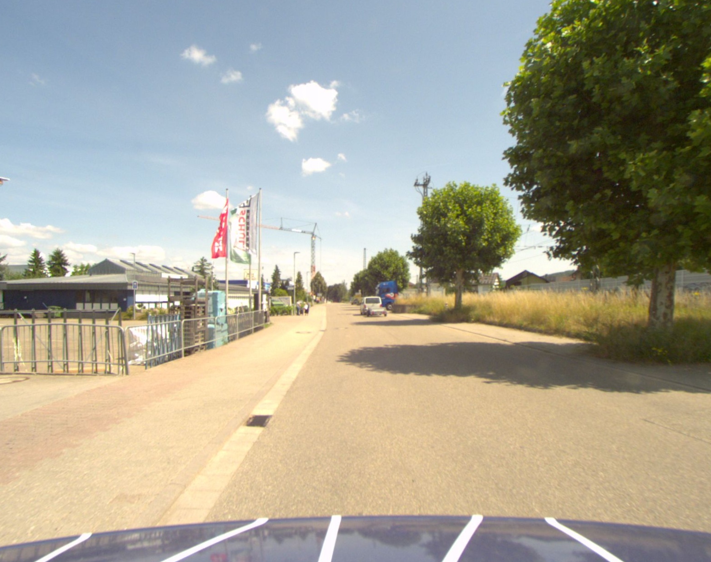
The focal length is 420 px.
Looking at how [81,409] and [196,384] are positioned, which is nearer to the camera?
[81,409]

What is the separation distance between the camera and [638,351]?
9.36 metres

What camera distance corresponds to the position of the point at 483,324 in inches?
969

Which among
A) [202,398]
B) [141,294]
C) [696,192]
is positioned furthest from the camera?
[141,294]

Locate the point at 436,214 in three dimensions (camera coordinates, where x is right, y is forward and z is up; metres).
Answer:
(4.97, 26.67, 4.09)

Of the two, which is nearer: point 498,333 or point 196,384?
point 196,384

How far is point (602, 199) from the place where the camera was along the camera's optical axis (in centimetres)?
1046

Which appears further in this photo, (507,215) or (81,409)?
(507,215)

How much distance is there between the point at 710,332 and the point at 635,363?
2.77 metres

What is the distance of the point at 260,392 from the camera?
295 inches

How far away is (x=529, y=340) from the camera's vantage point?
16.3m

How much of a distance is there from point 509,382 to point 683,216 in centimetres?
421

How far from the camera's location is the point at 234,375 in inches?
361

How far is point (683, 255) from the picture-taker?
26.9ft

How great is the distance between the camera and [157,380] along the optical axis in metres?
8.43

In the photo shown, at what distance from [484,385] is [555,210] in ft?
17.5

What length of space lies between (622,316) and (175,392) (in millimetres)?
13978

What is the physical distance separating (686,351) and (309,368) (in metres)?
8.28

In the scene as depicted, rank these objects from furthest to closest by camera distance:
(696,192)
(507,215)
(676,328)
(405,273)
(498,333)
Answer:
1. (405,273)
2. (507,215)
3. (498,333)
4. (676,328)
5. (696,192)

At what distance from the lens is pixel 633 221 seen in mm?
9319

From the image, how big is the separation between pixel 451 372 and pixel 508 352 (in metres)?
4.17

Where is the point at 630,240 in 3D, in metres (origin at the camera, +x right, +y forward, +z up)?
(5.60, 8.86, 0.80)

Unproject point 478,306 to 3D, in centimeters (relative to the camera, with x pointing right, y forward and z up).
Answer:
(829, 2870, -181)
